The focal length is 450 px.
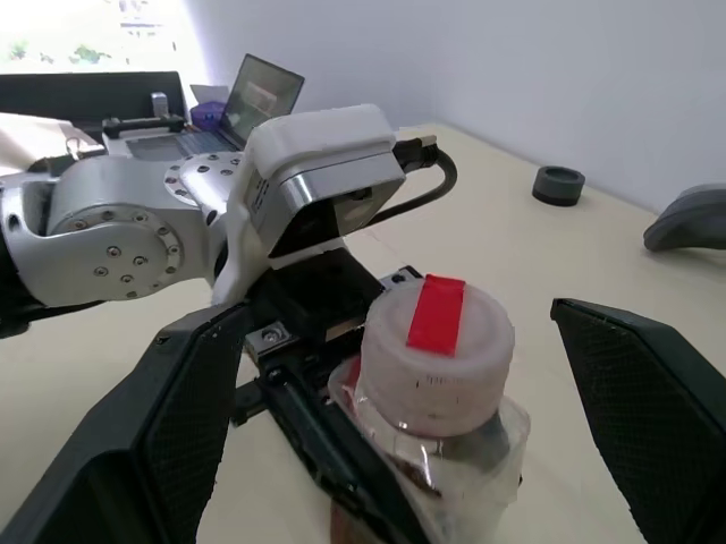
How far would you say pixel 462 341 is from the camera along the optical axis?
0.364 ft

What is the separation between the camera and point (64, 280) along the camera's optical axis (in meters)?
0.195

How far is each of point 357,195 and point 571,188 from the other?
529 mm

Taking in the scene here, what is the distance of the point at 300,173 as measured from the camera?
123 mm

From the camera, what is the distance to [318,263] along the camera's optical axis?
17.9 centimetres

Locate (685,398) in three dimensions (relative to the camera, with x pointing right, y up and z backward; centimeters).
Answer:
(4.7, -1.8, -6.3)

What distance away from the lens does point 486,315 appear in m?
0.118

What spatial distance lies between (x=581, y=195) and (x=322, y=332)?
58.8cm

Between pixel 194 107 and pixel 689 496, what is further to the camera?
pixel 194 107

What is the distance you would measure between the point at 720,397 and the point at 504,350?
52mm

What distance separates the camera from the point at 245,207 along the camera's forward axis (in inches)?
5.78

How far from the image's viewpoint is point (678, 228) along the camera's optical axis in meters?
0.476

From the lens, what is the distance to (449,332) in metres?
0.112

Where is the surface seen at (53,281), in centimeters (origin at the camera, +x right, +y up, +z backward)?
(-13.5, -0.5, -19.3)

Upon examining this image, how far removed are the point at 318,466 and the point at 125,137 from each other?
98.3 cm

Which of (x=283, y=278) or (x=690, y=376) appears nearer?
(x=690, y=376)

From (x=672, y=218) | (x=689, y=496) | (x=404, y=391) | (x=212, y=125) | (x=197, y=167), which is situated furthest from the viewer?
(x=212, y=125)

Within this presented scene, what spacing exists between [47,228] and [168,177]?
0.188 ft

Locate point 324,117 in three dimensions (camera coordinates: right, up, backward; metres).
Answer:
(-0.010, 0.045, -0.130)

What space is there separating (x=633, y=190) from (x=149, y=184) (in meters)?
0.631

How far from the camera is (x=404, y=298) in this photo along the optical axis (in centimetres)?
12.2

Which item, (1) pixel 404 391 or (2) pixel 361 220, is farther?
(2) pixel 361 220

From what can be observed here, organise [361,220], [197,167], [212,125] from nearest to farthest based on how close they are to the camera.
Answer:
[361,220], [197,167], [212,125]
